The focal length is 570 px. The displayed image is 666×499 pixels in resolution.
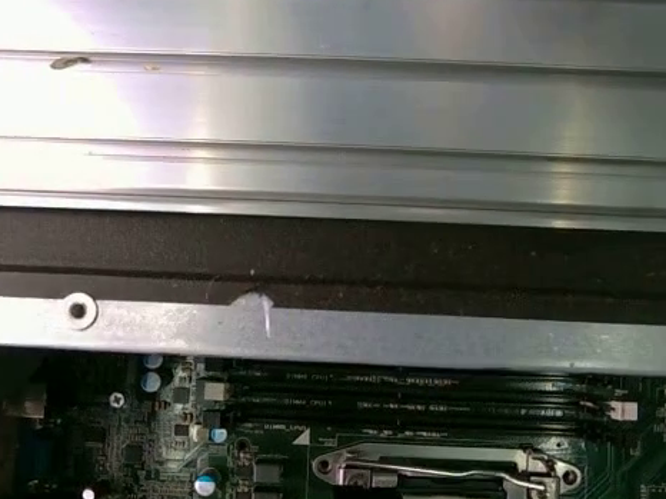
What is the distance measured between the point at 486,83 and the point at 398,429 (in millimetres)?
158

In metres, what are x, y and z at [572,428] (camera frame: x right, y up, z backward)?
(0.092, -0.069, -0.214)

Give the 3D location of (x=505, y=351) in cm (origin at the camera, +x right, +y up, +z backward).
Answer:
(2.2, -1.3, -7.2)

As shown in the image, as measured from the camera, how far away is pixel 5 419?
0.195 meters

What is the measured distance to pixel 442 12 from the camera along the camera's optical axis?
261 mm

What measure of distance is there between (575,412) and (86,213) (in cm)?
20.0

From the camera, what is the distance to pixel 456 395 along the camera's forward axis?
0.216 m

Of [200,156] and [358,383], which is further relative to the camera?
[200,156]

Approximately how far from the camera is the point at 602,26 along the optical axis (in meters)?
0.260

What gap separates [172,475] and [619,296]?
192 millimetres

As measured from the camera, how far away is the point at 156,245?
7.2cm

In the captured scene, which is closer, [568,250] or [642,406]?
[568,250]

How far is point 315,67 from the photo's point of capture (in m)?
0.262

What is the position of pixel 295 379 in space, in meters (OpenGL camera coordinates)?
(-0.015, -0.050, -0.217)

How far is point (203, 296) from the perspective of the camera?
0.240ft

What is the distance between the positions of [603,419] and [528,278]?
166 millimetres

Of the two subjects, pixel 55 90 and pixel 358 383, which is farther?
pixel 55 90

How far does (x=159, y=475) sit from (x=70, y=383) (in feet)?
0.164

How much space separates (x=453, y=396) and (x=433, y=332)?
15.5 cm

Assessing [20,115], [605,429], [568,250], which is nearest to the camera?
[568,250]

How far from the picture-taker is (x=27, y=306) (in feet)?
0.240

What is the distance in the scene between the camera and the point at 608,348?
0.072m

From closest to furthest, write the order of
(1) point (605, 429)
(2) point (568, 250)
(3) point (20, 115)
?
1. (2) point (568, 250)
2. (1) point (605, 429)
3. (3) point (20, 115)
